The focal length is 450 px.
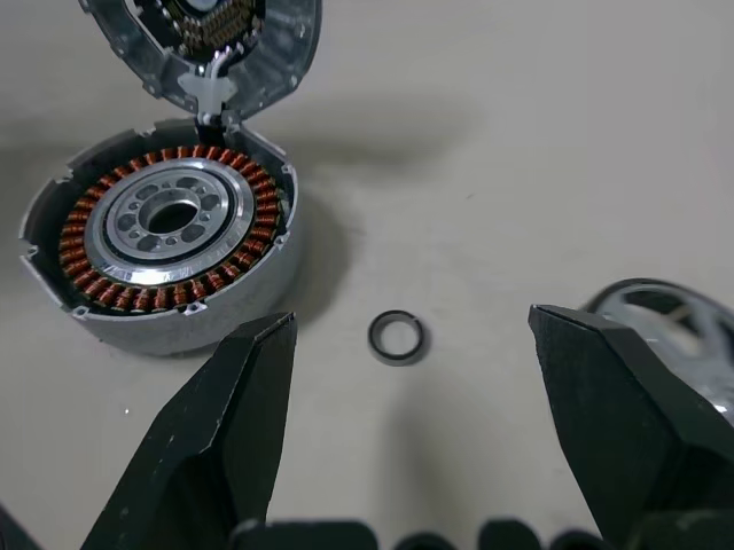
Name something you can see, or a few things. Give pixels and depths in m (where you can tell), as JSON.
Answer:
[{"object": "tiny dark ring", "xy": [398, 337]}, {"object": "spoked rotor", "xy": [671, 327], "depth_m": 0.148}]

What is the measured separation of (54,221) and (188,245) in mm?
56

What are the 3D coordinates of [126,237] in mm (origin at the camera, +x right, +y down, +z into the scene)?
(-81, -12, 154)

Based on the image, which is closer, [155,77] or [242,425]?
[242,425]

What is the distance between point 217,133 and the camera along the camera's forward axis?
0.183 m

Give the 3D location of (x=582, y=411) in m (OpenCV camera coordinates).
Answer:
(0.040, 0.026, 0.082)

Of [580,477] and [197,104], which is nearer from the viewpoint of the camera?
[580,477]

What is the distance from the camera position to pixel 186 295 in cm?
14.4

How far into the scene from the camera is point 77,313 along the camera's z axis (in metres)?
0.135

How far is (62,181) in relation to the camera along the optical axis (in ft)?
0.546

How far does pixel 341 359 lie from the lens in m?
0.154

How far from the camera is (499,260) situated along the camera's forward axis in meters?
0.173

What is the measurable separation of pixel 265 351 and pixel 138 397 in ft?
0.290

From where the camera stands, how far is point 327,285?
6.72 inches

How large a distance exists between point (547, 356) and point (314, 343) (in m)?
0.083

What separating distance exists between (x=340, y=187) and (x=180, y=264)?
7.8cm

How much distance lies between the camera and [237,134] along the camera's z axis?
0.180 metres

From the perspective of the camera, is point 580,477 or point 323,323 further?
point 323,323
